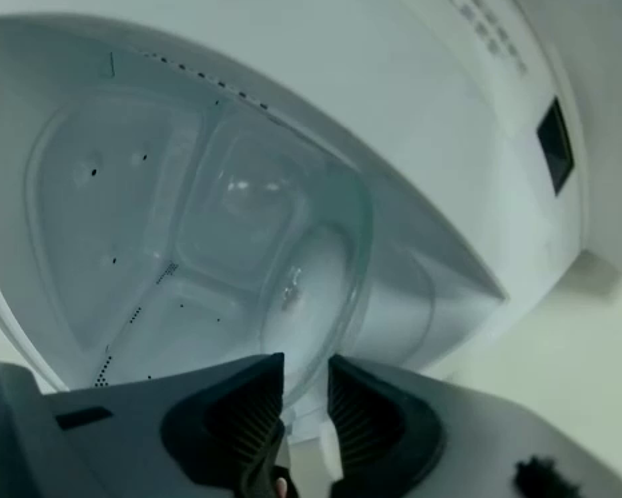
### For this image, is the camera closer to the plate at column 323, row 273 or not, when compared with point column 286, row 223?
Yes.

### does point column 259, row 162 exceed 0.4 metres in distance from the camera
No.

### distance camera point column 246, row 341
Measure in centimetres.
I'd say 29.0 centimetres.

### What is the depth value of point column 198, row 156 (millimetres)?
About 224 millimetres from the camera.

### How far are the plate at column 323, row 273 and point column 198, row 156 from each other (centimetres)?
About 21.2 centimetres.

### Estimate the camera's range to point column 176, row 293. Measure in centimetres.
Roughly 29.5 centimetres from the viewpoint.

